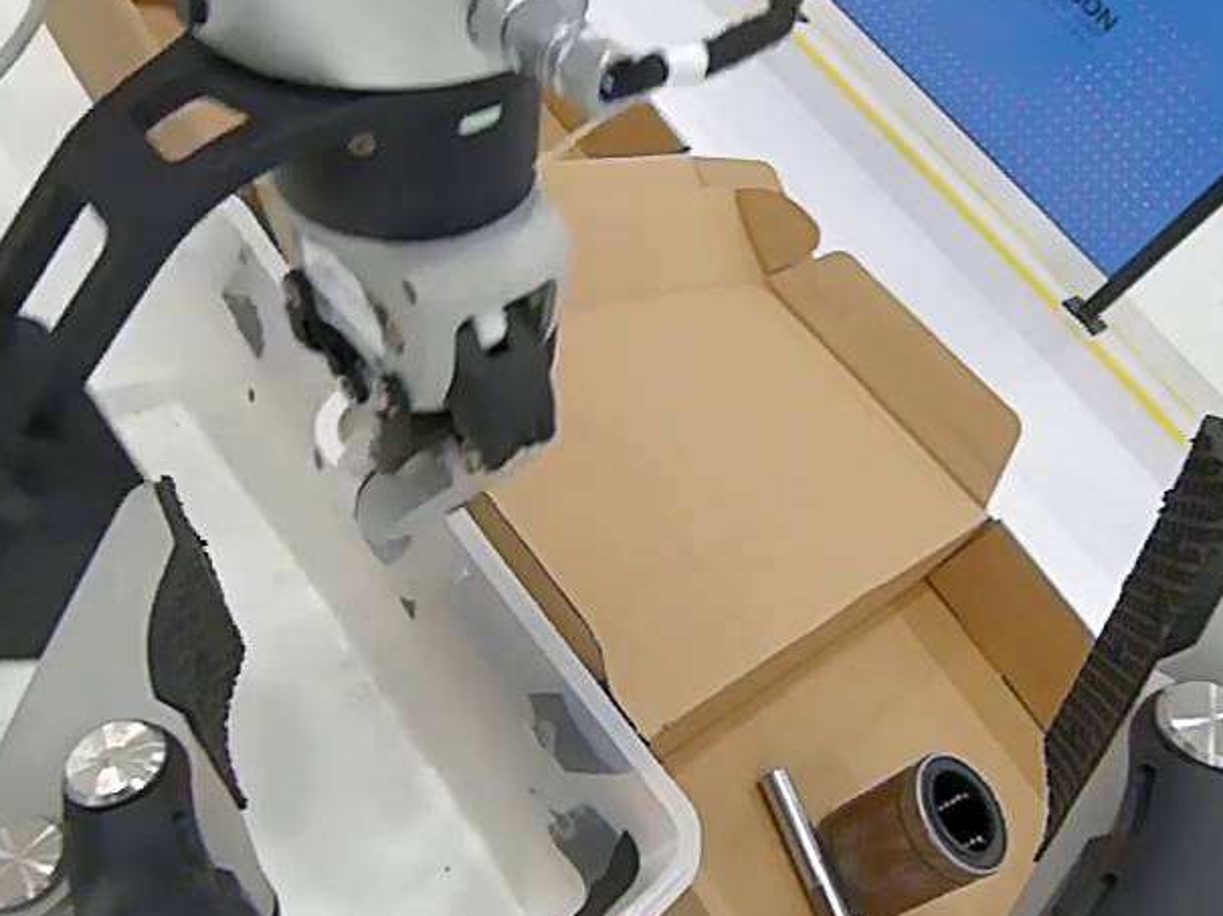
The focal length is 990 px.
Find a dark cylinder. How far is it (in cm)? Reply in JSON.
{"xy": [932, 832], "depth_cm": 38.2}
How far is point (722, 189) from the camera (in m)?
0.632
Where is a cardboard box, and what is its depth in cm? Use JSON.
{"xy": [753, 528], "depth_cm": 45.7}
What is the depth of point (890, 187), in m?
2.612
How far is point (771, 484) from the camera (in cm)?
48.7
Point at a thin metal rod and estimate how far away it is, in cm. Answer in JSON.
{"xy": [781, 795], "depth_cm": 43.1}
